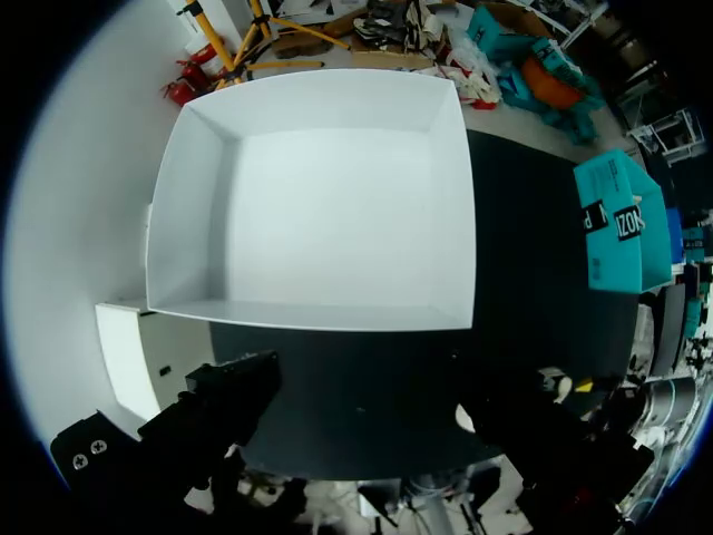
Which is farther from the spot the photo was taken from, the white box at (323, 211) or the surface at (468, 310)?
white box at (323, 211)
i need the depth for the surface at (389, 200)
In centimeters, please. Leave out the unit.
34.2
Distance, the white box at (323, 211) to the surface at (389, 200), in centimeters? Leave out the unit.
10.0
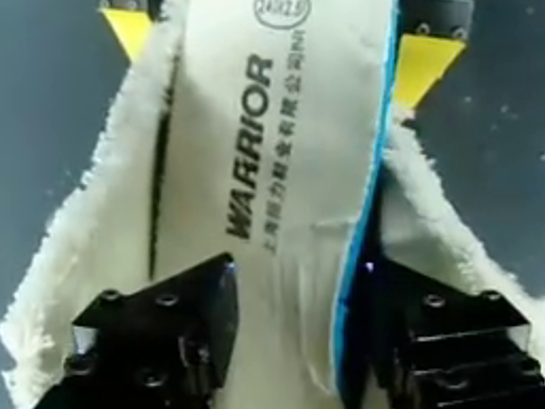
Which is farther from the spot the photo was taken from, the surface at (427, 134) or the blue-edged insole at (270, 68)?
surface at (427, 134)
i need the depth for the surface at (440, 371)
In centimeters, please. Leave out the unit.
7.2
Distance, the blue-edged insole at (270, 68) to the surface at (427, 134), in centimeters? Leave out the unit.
7.1
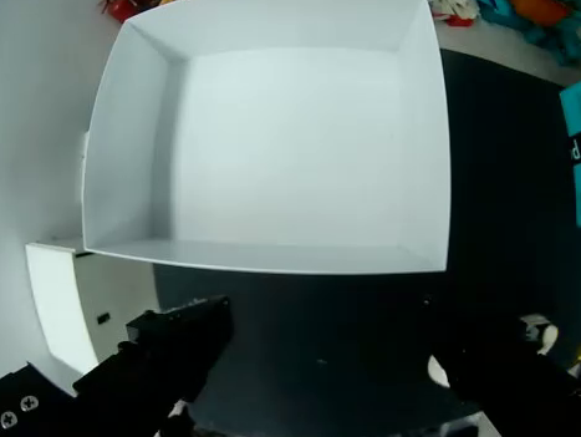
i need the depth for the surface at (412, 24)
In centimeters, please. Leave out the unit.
23.3
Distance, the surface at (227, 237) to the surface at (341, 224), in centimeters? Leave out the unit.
15.7
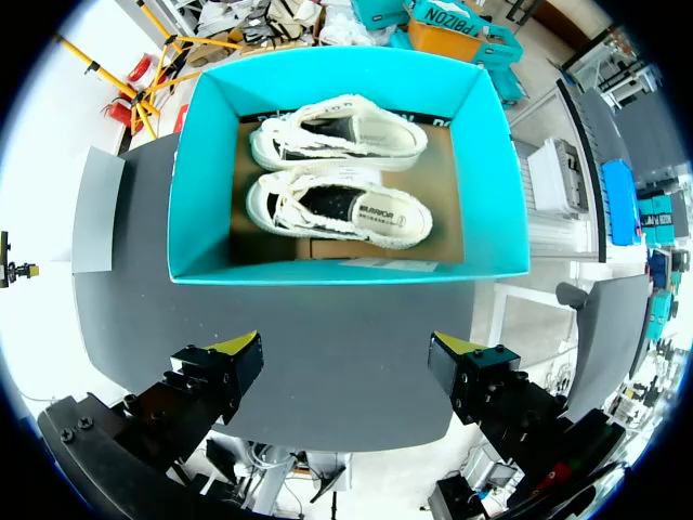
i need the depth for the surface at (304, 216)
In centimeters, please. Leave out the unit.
25.4
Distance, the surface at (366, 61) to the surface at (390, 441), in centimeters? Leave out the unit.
65.6
